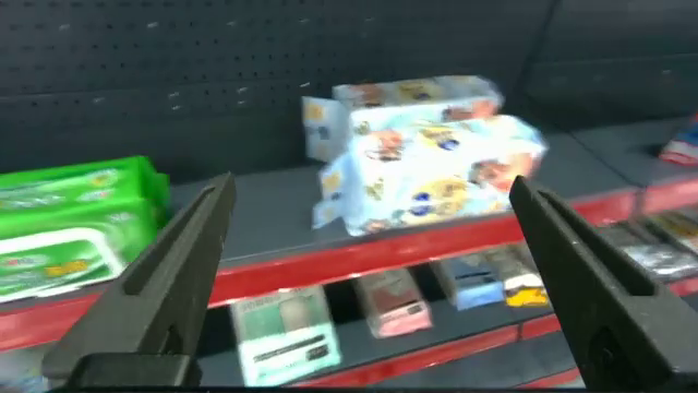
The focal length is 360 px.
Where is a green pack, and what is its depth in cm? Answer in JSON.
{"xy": [83, 217], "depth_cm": 28.3}
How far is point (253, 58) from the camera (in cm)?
53.1
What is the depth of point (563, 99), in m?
0.687
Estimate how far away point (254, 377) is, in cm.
62.3
